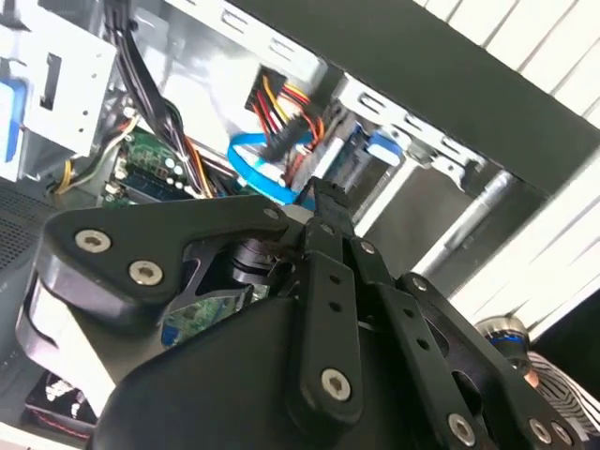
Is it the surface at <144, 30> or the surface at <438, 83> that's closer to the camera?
In the depth comparison of the surface at <144, 30> and the surface at <438, 83>, the closer one is the surface at <438, 83>.
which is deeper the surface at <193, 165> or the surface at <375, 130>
Comparing the surface at <375, 130> and the surface at <193, 165>, the more distant object is the surface at <193, 165>.
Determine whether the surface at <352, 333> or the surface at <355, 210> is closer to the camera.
Weighing the surface at <352, 333> against the surface at <355, 210> for camera distance, the nearer is the surface at <352, 333>.
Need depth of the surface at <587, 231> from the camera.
The camera is separated from the surface at <587, 231> by 39.2 centimeters.
